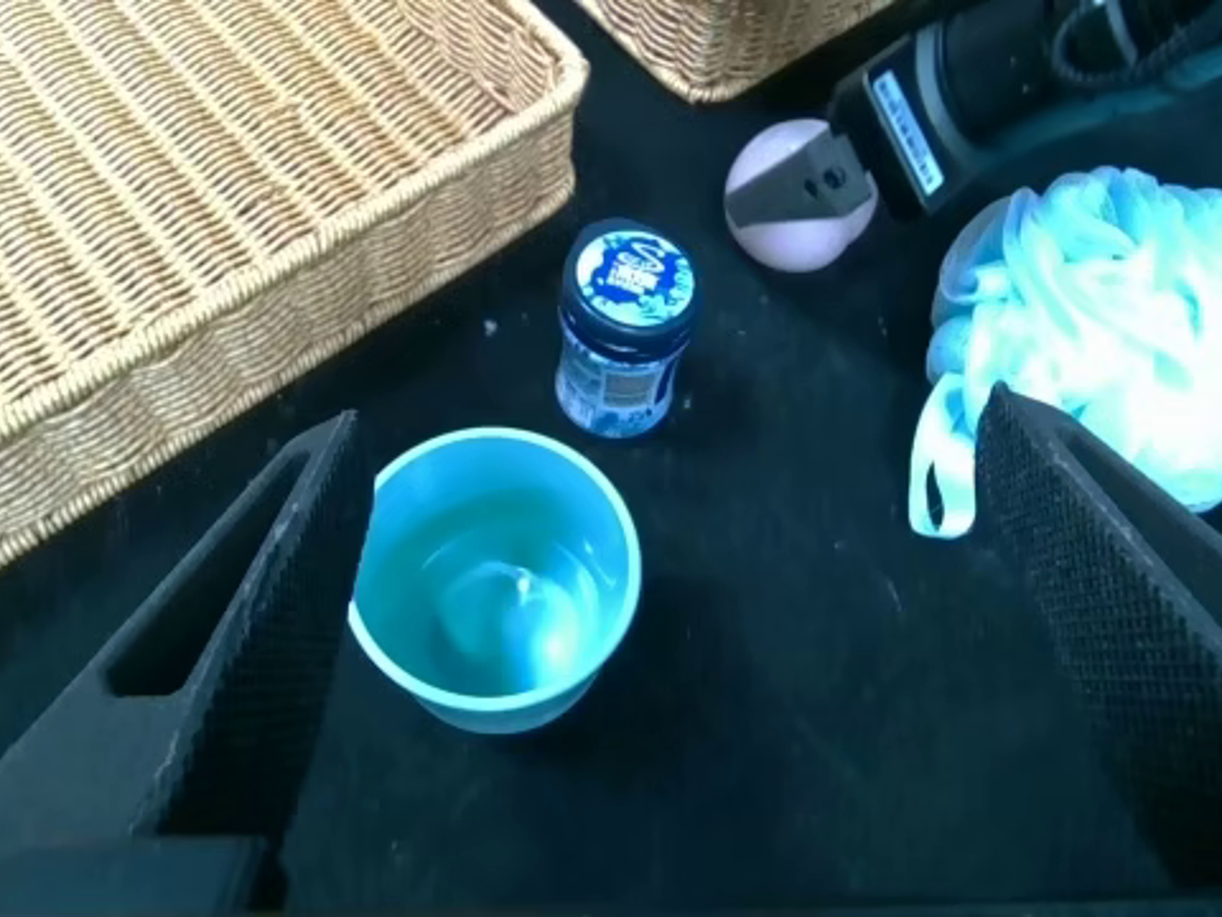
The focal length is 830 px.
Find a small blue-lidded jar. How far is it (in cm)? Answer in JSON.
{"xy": [627, 278], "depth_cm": 28.0}
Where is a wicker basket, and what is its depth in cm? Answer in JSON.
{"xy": [146, 189], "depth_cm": 36.5}
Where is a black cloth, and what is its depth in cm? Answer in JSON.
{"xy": [818, 750], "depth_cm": 29.4}
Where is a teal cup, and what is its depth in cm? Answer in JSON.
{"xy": [497, 594], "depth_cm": 30.4}
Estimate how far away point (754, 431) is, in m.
0.35
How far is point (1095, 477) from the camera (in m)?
0.10
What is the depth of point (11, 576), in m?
0.30
